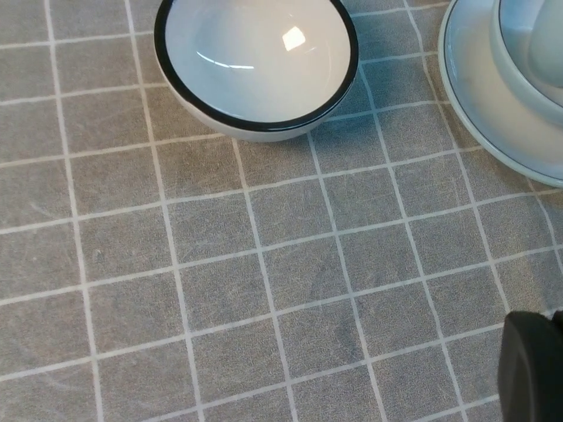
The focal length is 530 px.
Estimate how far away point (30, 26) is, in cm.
32.8
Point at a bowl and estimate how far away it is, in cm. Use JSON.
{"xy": [257, 56], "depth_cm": 32.5}
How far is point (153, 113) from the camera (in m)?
0.328
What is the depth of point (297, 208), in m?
0.327
